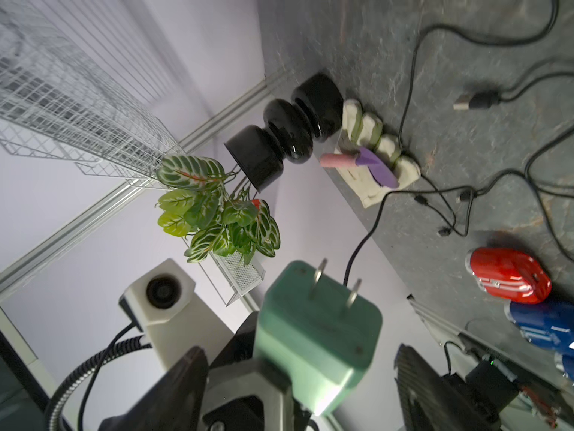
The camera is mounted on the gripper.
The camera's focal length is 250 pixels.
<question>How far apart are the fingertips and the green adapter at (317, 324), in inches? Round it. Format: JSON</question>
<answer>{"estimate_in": 1}</answer>
